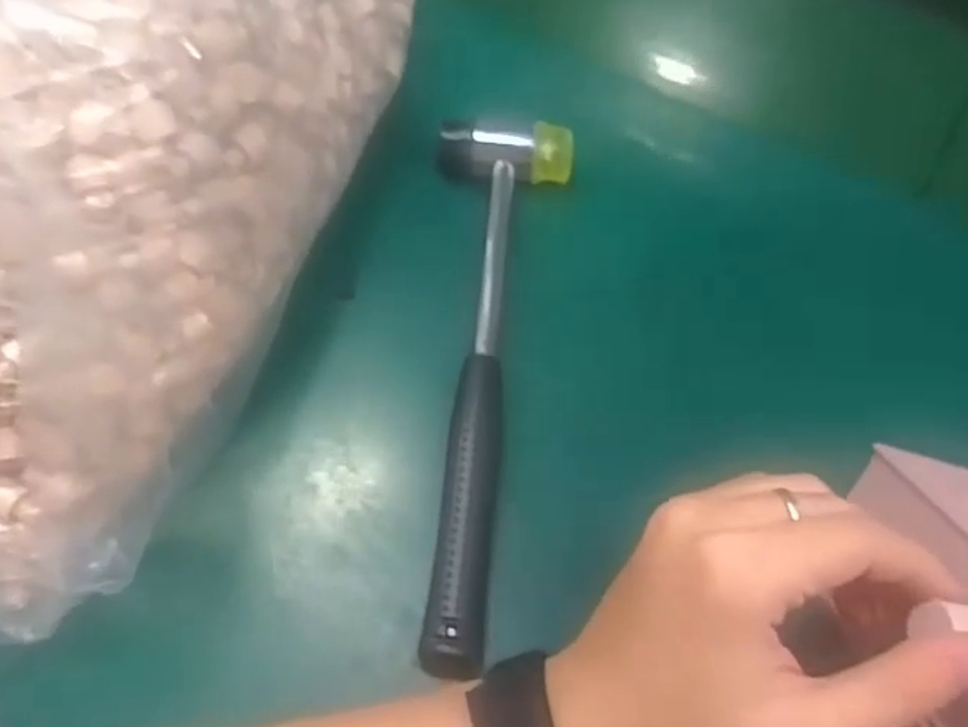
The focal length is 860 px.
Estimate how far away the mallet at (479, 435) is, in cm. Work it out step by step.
Edge pixels: (511, 125), (430, 674)
True size ≈ 25.1 cm
Size in pixels = √((511 − 430)² + (674 − 125)²) = 555 px
Distance from the camera = focal length × true size / size in pixels = 860 × 25.1 / 555 = 38.9 cm
